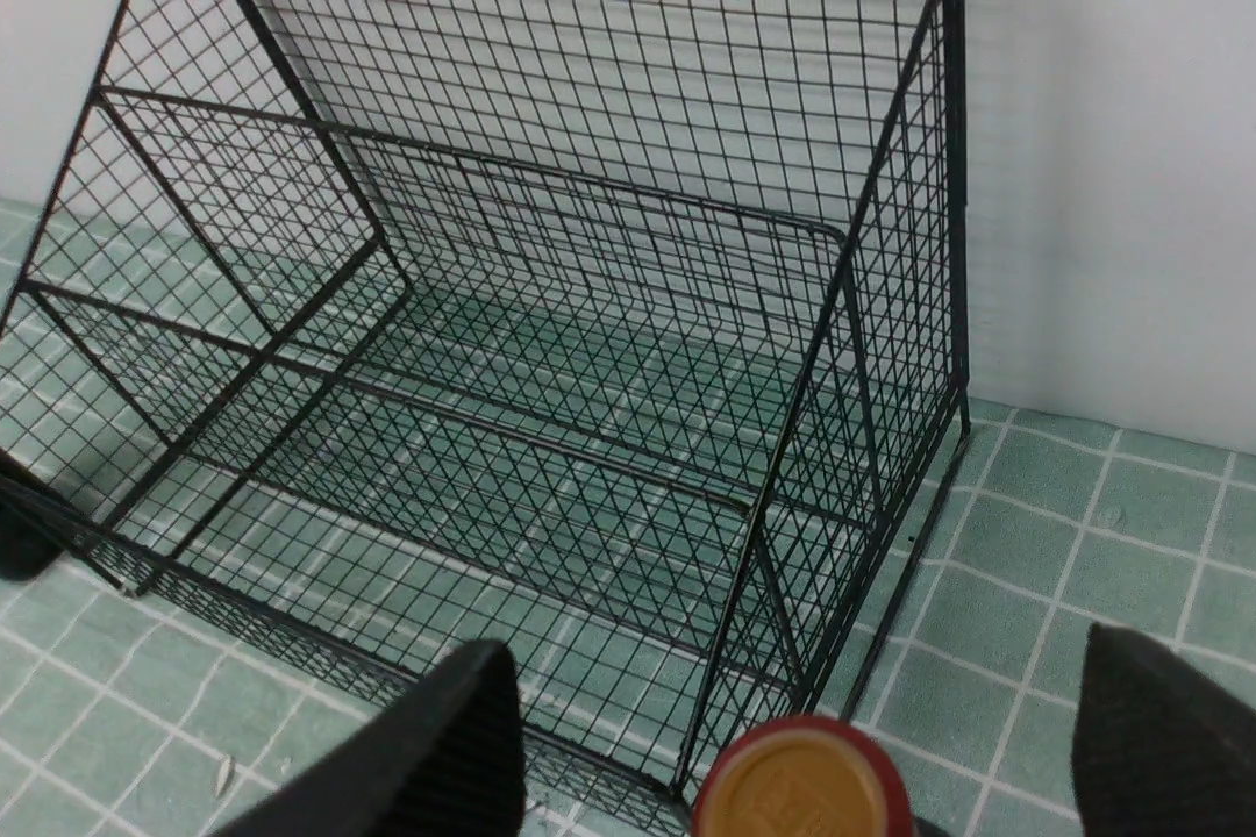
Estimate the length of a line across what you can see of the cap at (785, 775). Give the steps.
Real size ~ 3.0 cm
Opposite edges: (707, 775), (899, 775)
Size in the image = 899 - 707 = 192 px
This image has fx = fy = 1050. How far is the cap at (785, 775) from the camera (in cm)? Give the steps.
Depth = focal length * real size / size in the image = 1050 * 3.0 / 192 = 16.4 cm
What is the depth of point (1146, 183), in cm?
38.7
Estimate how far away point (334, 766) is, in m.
0.088
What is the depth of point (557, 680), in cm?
45.6
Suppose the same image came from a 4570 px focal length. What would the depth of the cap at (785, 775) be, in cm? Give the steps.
Depth = focal length * real size / size in the image = 4570 * 3.0 / 192 = 71.4 cm
